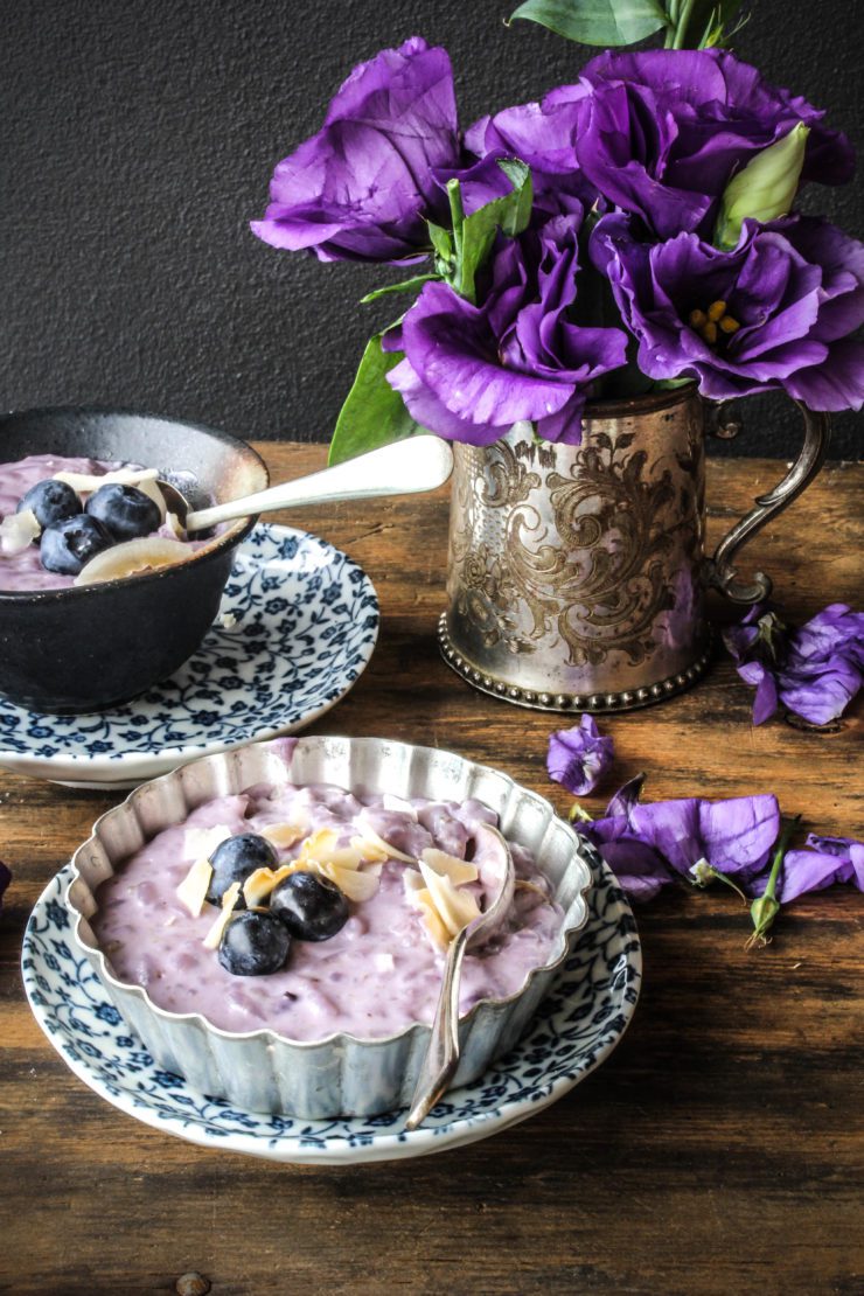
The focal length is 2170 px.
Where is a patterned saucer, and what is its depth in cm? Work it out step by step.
Location: (342, 1142)
Edge pixels: (62, 1053), (622, 1033)
Apparent span = √((622 - 62)² + (1053 - 1033)²) = 560 px
Actual span ≈ 13.2 cm
Distance from the camera = focal length × actual span / apparent span = 2170 × 13.2 / 560 = 51.1 cm
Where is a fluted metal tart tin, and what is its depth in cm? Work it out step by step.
Location: (335, 1056)
Edge pixels: (98, 977), (589, 869)
Apparent span = √((589 - 98)² + (977 - 869)²) = 503 px
Actual span ≈ 11.9 cm
Distance from the camera = focal length × actual span / apparent span = 2170 × 11.9 / 503 = 51.3 cm
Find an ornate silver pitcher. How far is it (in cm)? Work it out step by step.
Location: (598, 557)
Edge pixels: (458, 670), (807, 410)
Apparent span = √((807 - 458)² + (670 - 410)²) = 435 px
Actual span ≈ 13.3 cm
Distance from the camera = focal length × actual span / apparent span = 2170 × 13.3 / 435 = 66.3 cm
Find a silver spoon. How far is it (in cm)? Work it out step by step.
Location: (450, 989)
Edge pixels: (413, 1129), (501, 836)
Apparent span = √((501 - 413)² + (1129 - 836)²) = 306 px
Actual span ≈ 6.8 cm
Distance from the camera = focal length × actual span / apparent span = 2170 × 6.8 / 306 = 48.2 cm
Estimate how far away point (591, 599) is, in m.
0.659
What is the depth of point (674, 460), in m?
0.648
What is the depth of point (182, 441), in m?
0.713
